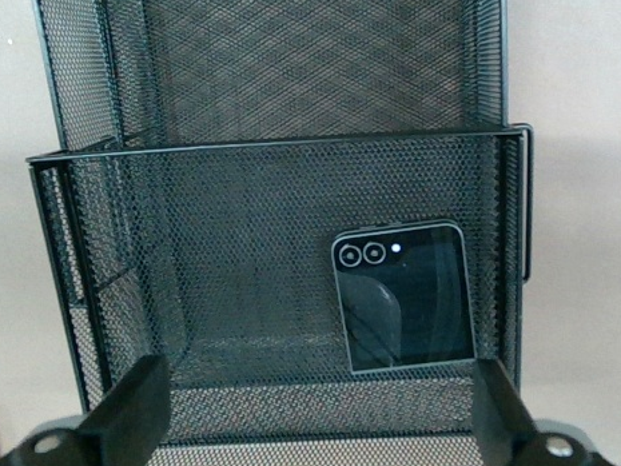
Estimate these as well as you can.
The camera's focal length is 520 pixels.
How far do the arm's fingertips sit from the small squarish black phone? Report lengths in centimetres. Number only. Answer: 13
